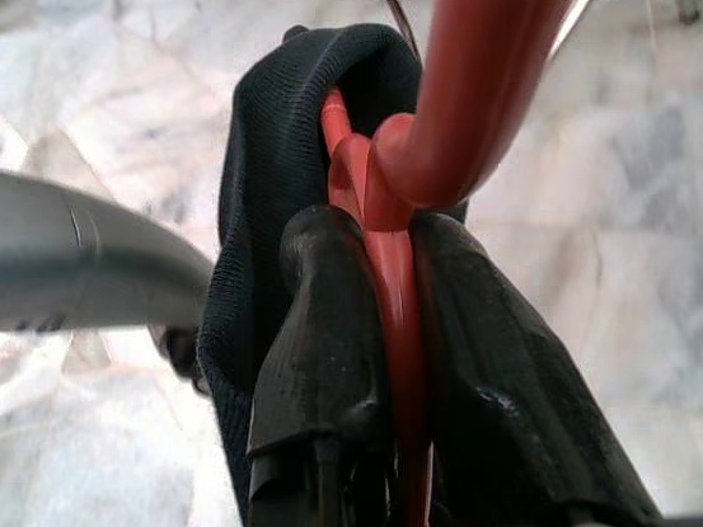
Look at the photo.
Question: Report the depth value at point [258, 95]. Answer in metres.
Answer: 0.121 m from the camera.

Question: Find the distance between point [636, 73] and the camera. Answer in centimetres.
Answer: Roughly 99.2 cm from the viewpoint.

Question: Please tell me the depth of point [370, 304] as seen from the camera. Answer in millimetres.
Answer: Close to 67 mm.

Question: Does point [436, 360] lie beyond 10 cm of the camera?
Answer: No

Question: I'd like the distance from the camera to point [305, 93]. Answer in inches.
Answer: About 4.3 in.

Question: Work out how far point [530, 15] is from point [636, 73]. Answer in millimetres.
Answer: The distance is about 1115 mm.

